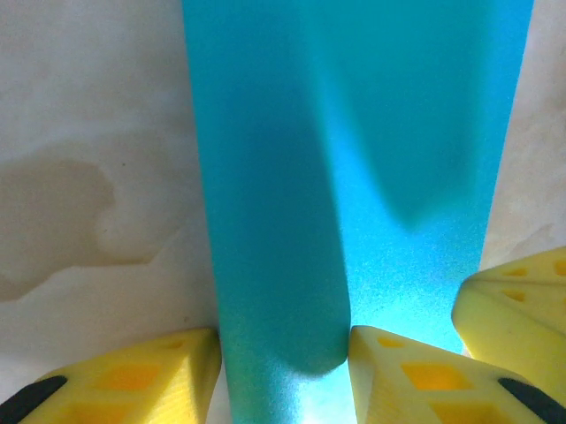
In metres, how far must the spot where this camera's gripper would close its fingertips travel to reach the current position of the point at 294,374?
0.015

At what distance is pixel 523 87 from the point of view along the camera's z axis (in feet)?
0.318

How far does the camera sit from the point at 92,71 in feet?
0.204

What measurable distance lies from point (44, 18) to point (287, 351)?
9.1cm

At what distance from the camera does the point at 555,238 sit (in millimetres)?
127

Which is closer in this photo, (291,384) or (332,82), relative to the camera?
(332,82)

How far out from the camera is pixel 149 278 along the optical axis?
7.9 cm

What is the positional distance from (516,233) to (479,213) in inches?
0.94

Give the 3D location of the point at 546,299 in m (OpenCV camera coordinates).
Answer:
(0.064, 0.020, 0.082)

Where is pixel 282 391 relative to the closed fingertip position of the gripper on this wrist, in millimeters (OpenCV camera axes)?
(1, 17, 7)

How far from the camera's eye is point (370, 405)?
7.4 centimetres

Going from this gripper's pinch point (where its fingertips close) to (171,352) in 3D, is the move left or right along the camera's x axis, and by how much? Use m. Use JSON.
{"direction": "left", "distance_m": 0.024}

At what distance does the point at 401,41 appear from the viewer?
78 mm

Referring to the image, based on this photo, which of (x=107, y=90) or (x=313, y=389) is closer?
(x=107, y=90)

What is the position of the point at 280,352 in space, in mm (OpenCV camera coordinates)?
(1, 38, 96)

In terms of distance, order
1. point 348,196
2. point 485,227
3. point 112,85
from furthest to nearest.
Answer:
point 485,227
point 348,196
point 112,85

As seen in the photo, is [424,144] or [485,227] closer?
[424,144]

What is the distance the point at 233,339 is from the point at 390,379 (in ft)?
0.136

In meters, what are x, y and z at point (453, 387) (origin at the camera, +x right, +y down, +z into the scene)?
(0.035, 0.034, 0.068)

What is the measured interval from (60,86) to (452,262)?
112 millimetres

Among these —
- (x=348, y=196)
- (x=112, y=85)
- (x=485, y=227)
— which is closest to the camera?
(x=112, y=85)

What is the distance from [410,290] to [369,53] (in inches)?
2.72

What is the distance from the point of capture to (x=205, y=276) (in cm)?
8.4

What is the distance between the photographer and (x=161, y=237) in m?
0.077

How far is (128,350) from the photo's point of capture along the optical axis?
2.99 inches

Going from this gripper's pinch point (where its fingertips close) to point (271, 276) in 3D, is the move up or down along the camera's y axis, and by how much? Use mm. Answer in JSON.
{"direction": "up", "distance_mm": 19}

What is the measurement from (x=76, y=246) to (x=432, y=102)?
89 mm
